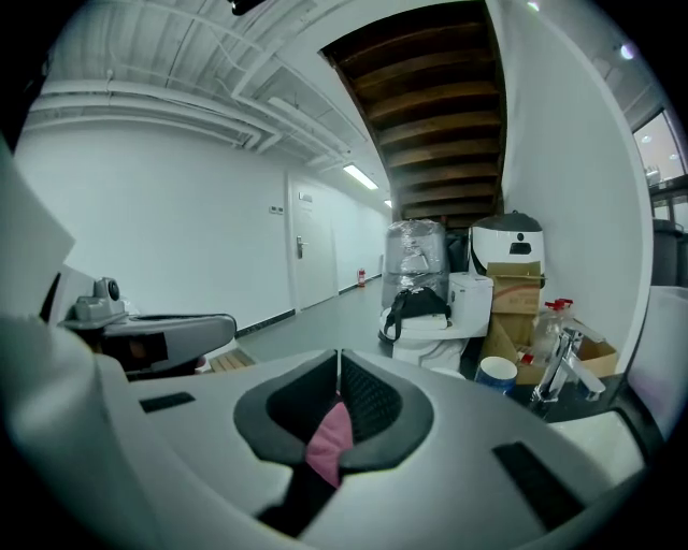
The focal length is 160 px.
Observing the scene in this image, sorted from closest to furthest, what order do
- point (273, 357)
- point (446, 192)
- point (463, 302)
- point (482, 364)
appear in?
point (482, 364) < point (463, 302) < point (273, 357) < point (446, 192)

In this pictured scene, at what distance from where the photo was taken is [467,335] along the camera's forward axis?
2.438 ft

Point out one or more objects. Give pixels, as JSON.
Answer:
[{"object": "pink towel", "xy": [330, 442]}]

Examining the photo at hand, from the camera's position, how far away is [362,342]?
151.7cm

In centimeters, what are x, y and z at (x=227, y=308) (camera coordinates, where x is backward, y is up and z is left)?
(-149.3, -39.1, 121.2)

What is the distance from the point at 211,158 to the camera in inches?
47.82

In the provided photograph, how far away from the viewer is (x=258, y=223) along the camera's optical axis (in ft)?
5.872

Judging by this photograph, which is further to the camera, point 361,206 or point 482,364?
point 361,206

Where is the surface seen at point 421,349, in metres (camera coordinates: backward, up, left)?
(-0.903, -0.489, -0.503)

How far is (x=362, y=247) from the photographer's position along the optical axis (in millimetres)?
4019

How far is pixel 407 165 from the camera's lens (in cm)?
149.8

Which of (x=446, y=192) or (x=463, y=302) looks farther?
(x=446, y=192)

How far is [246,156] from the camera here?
154.4 centimetres

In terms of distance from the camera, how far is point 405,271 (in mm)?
1239

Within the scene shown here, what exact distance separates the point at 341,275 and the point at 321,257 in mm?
687

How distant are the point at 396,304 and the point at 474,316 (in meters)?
0.462

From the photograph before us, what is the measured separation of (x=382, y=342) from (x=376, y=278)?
329.5cm

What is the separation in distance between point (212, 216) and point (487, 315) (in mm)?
2335
